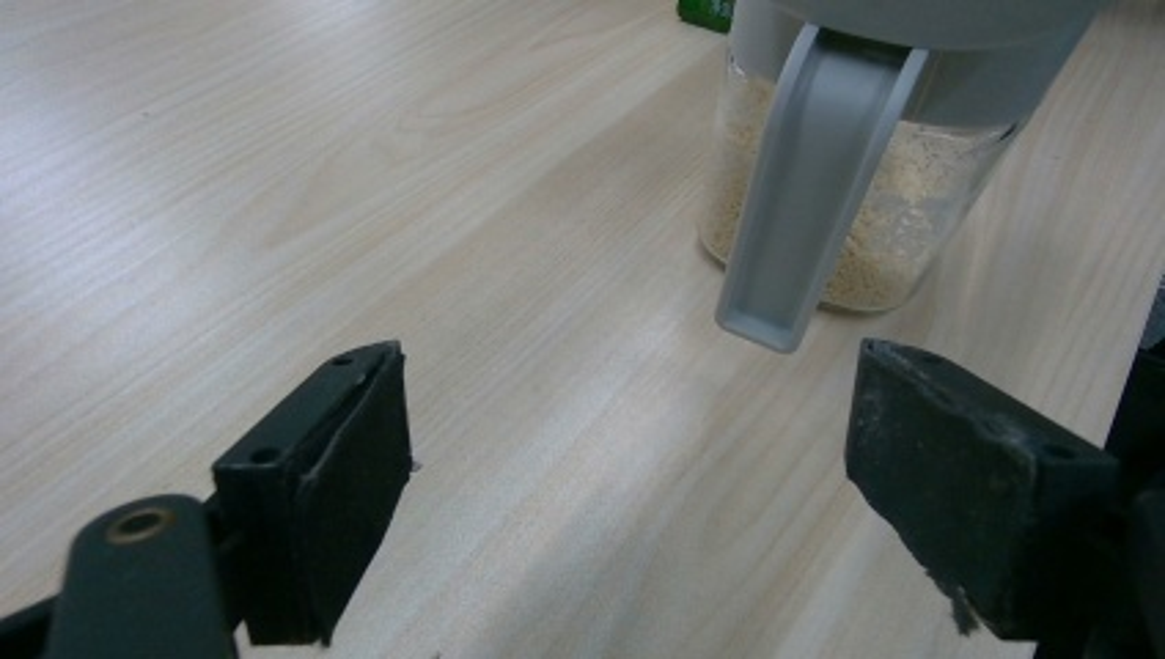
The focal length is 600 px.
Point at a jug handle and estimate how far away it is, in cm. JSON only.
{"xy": [847, 75], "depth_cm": 11.2}
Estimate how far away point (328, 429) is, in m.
0.072
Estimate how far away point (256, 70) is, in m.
0.281
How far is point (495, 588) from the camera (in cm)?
13.9
